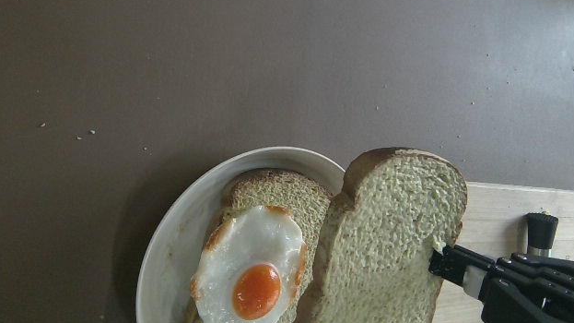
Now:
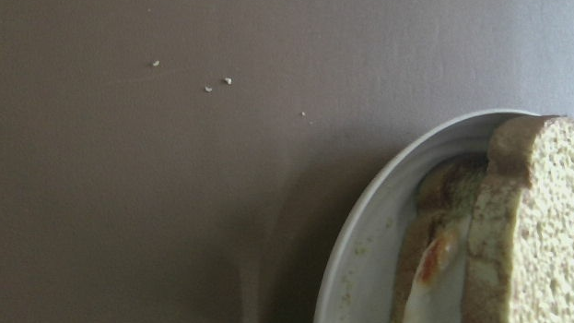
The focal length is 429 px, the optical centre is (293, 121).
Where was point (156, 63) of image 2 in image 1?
[43, 124]
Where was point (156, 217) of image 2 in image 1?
[45, 215]
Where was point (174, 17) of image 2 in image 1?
[55, 94]
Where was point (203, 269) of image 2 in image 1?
[76, 243]
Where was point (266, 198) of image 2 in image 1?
[118, 201]
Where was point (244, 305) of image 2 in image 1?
[103, 262]
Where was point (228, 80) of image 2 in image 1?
[93, 131]
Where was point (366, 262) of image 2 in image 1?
[184, 235]
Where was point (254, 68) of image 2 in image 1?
[111, 122]
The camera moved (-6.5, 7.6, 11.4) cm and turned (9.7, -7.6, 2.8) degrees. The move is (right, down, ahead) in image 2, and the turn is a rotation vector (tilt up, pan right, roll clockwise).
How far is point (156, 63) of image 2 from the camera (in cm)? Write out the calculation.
Match in image 1: (43, 124)
Lens distortion: small
Corrected for the turn = (43, 124) rotated by (-9.7, 7.6, -2.8) degrees = (113, 205)
Parallax in y = 205 − 63 = 142 px
Pixels from centre = 205 − 121 = 84 px
Depth = (focal length × move down − pixels from centre × move ahead) ÷ parallax = (429 × 7.6 − 84 × 11.4) ÷ 142 = (3260.4 − 957.6) ÷ 142 = 2302.8 ÷ 142 = 16.2 cm
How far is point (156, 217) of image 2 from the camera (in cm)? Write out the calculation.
Match in image 1: (45, 215)
Lens distortion: small
Corrected for the turn = (45, 215) rotated by (-9.7, 7.6, -2.8) degrees = (112, 297)
Parallax in y = 297 − 217 = 80 px
Pixels from centre = 297 − 121 = 176 px
Depth = (focal length × move down − pixels from centre × move ahead) ÷ parallax = (429 × 7.6 − 176 × 11.4) ÷ 80 = (3260.4 − 2006.4) ÷ 80 = 1254 ÷ 80 = 15.7 cm
